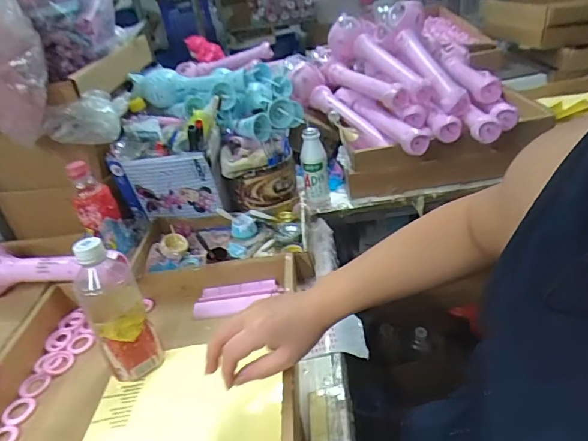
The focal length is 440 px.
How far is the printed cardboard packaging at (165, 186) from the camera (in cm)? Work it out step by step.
Opposite edges: (106, 159), (224, 207)
Physical span ≈ 23.1 cm
Span in the image = √((224 − 106)² + (207 − 159)²) = 127 px
Depth = focal length × physical span ÷ span in the image = 440 × 23.1 ÷ 127 = 80.0 cm
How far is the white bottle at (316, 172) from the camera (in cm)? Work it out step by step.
Opposite edges: (309, 126), (320, 207)
Physical span ≈ 16.0 cm
Span in the image = √((320 − 309)² + (207 − 126)²) = 82 px
Depth = focal length × physical span ÷ span in the image = 440 × 16.0 ÷ 82 = 85.9 cm
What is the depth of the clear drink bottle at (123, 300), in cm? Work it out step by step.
Opposite edges: (84, 238), (144, 377)
Physical span ≈ 18.0 cm
Span in the image = √((144 − 84)² + (377 − 238)²) = 151 px
Depth = focal length × physical span ÷ span in the image = 440 × 18.0 ÷ 151 = 52.5 cm
